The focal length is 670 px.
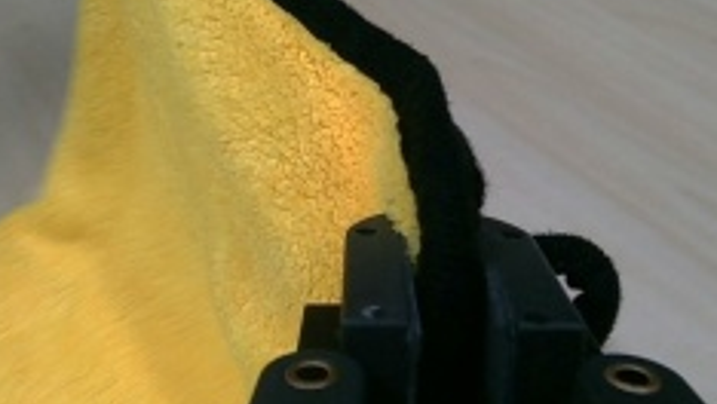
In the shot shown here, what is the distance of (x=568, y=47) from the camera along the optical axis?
0.276m

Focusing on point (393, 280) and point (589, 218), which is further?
point (589, 218)

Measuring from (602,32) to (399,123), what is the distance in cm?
20.8

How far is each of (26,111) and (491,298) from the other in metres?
0.260

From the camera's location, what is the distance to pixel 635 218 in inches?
8.48

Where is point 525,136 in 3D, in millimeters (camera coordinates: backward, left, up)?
(-244, -61, 24)

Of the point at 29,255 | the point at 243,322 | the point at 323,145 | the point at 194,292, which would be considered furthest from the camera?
the point at 29,255

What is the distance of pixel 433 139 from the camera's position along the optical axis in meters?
0.098

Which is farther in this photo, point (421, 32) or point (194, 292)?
point (421, 32)

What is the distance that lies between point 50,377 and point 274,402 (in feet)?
0.517

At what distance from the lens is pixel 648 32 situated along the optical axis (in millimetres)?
277

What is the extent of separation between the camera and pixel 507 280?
0.082m

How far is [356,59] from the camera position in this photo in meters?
0.116

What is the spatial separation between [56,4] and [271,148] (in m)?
0.254

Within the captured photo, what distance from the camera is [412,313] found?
0.076m

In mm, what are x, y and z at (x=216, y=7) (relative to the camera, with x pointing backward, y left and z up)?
(-147, 31, 43)

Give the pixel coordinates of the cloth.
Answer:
[225,221]

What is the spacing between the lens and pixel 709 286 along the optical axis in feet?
0.645
